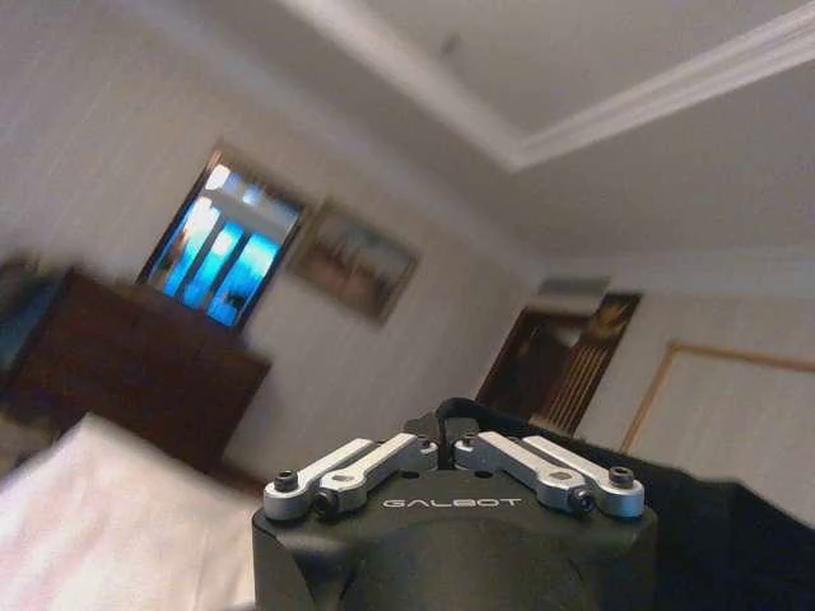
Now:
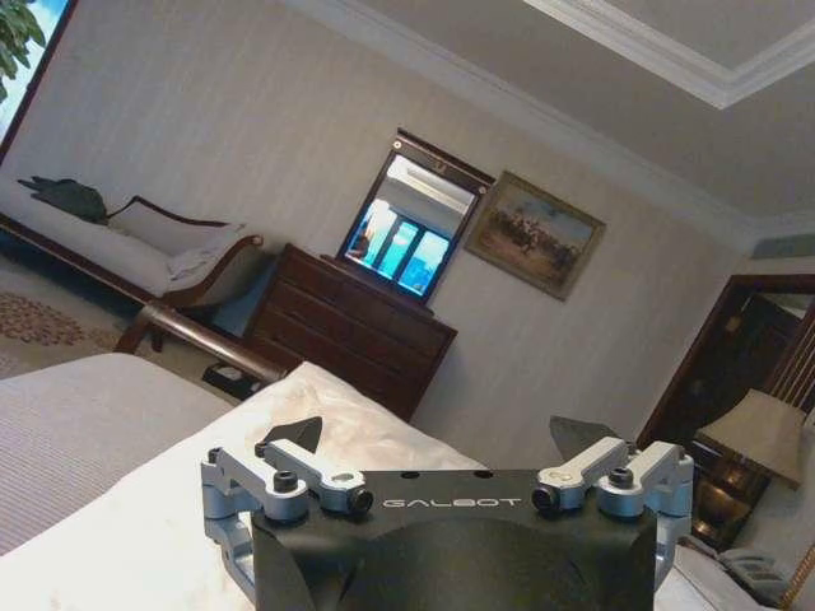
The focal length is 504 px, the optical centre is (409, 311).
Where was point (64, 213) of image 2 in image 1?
out of view
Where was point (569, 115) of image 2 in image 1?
[390, 151]
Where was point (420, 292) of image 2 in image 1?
[235, 317]
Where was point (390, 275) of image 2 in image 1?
[201, 298]
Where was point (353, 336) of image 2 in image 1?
[155, 368]
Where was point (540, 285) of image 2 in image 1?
[359, 312]
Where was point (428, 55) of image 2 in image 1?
[250, 70]
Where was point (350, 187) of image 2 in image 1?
[157, 200]
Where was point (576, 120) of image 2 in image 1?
[396, 156]
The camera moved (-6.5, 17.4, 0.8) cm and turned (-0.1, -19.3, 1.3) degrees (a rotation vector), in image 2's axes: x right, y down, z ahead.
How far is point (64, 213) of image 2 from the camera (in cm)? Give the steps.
Same point in image 1: out of view, so can't triangulate
Depth ≈ 286.9 cm
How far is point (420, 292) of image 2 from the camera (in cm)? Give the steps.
Same point in image 1: (235, 317)
Lens distortion: small
With the camera's turn undone = (235, 317) rotated by (0.1, 19.3, -1.3) degrees = (411, 318)
Shift in y = 318 - 292 = 26 px
Pixels from centre = 318 - 311 = 7 px
Depth = (focal length × move down - pixels from centre × move ahead) / shift = (504 × 17.4 - 7 × 0.8) / 26 = (8769.6 - 5.6) / 26 = 8764 / 26 = 337.1 cm
